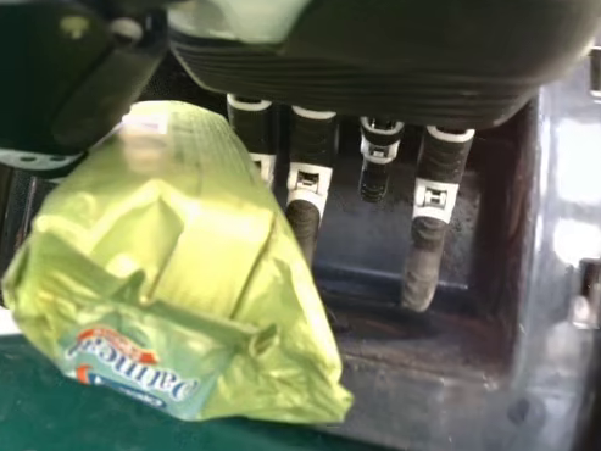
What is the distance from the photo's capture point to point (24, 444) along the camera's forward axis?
0.471 feet

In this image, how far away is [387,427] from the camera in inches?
6.93

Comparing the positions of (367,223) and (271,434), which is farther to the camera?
(367,223)

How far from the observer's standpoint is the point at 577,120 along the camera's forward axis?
15.9 centimetres

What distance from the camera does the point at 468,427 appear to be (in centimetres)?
16.2

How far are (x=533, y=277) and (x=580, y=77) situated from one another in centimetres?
8.9

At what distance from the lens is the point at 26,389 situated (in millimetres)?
195

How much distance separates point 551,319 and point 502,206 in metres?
0.297

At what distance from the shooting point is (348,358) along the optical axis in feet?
0.612

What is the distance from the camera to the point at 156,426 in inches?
7.48

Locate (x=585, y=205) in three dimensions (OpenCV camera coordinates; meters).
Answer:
(0.113, -0.007, 0.154)

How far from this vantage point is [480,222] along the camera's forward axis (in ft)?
1.427

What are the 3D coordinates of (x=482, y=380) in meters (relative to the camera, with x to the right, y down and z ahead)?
(0.072, 0.064, 0.164)

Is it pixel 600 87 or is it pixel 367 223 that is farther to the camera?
pixel 367 223

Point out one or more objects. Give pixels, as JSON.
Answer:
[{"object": "packet", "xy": [182, 268]}]

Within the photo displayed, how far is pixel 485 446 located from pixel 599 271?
3.32 inches

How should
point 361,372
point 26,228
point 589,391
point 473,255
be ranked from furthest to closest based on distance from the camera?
point 473,255
point 26,228
point 361,372
point 589,391

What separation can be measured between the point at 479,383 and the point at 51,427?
0.181 metres
